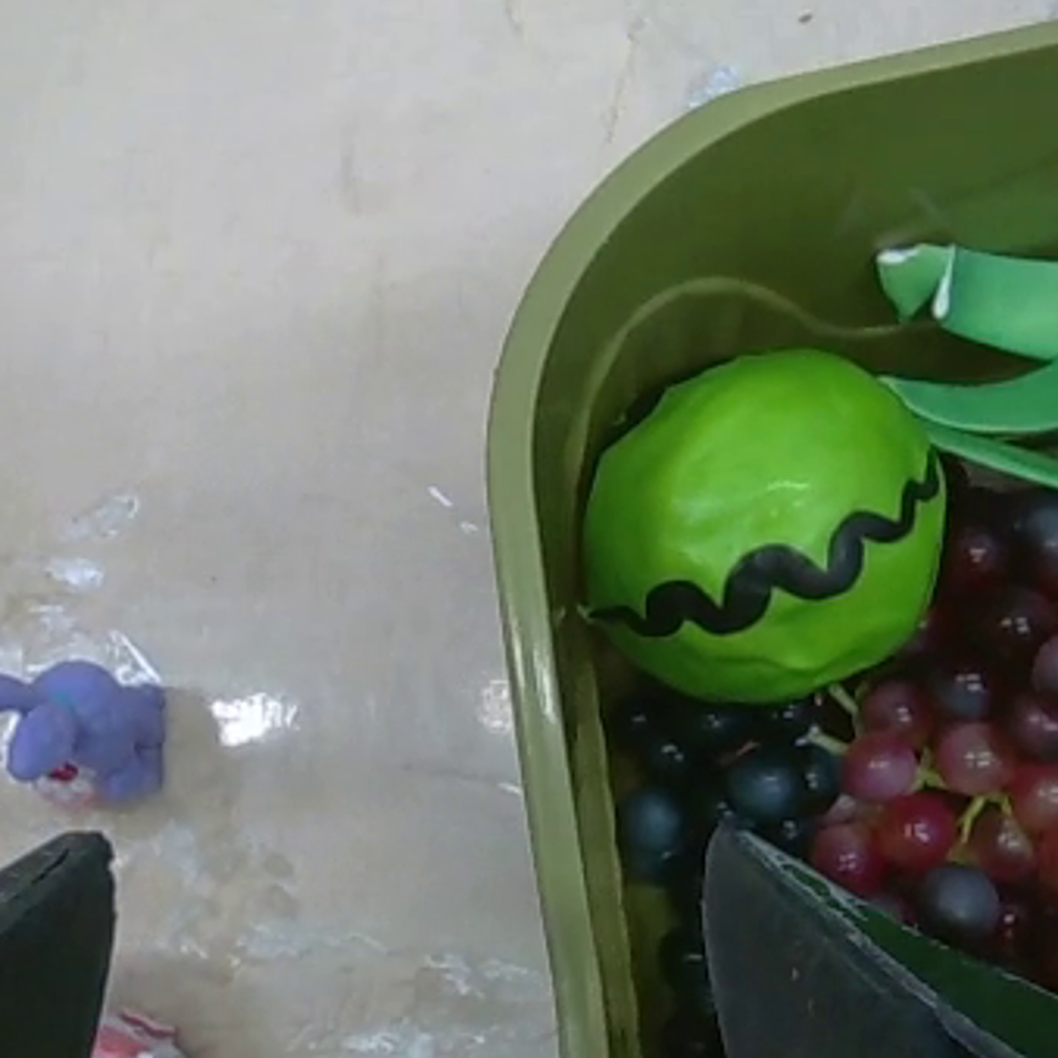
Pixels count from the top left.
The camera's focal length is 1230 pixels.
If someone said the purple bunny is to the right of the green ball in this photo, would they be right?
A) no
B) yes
A) no
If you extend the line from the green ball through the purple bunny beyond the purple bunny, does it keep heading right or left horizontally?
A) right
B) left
B) left
